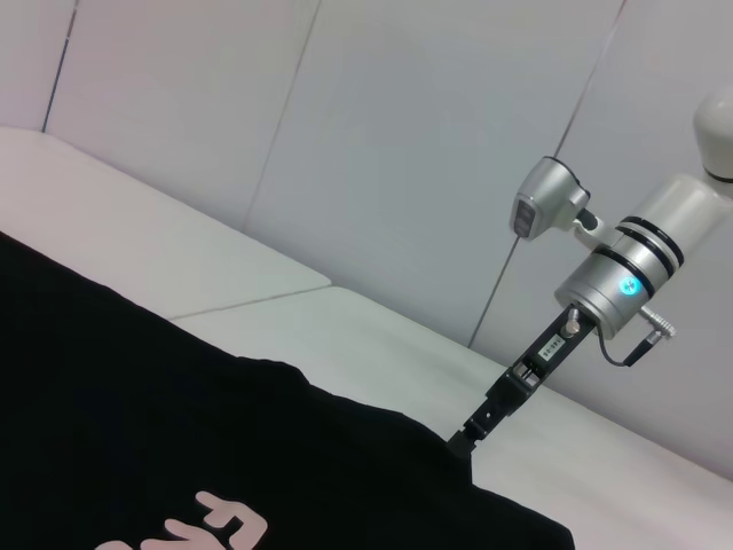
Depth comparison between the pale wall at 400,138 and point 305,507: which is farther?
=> pale wall at 400,138
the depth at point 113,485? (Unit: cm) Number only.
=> 38.2
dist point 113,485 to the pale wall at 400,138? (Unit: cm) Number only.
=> 62.4
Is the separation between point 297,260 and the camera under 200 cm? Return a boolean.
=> true
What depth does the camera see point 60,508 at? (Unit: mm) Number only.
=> 351
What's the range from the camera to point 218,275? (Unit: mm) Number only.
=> 781
